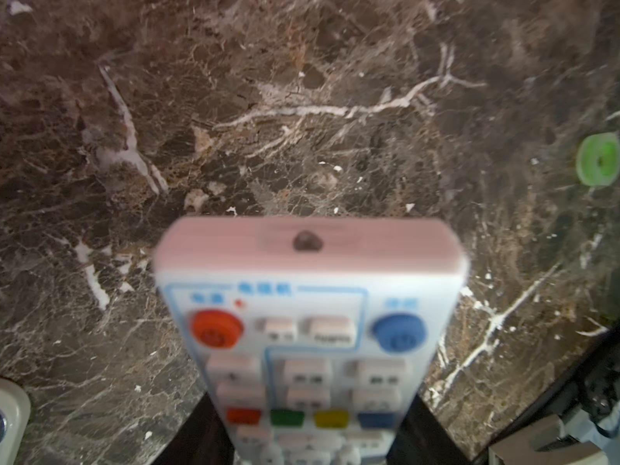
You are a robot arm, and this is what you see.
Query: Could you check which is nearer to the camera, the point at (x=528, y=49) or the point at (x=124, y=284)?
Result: The point at (x=124, y=284), I think.
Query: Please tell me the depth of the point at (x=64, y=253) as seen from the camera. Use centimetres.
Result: Estimated at 14.8 cm.
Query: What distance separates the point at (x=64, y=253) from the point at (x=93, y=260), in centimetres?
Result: approx 1.4 cm
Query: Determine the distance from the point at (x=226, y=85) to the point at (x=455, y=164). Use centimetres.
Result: Approximately 19.3 cm.
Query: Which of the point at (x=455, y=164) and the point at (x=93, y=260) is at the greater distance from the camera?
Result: The point at (x=455, y=164) is more distant.
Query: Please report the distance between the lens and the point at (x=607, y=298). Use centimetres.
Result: The point at (x=607, y=298) sits about 31.4 cm away.
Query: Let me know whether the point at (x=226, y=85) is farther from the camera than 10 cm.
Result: yes
